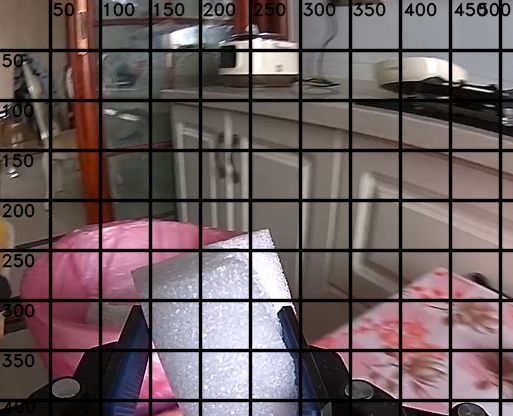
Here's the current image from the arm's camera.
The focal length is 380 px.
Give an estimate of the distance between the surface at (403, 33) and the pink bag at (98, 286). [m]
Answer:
1.14
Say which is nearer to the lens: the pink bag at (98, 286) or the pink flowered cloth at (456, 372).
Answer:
pink flowered cloth
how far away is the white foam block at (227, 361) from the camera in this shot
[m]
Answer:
0.10
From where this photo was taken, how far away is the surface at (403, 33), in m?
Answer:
1.08
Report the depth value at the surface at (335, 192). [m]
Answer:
0.73
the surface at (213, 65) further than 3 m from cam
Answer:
no
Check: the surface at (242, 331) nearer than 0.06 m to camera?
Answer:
no
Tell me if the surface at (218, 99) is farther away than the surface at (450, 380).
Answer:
yes
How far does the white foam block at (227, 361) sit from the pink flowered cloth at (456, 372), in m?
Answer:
0.33
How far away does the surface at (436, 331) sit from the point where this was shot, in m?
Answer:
0.39
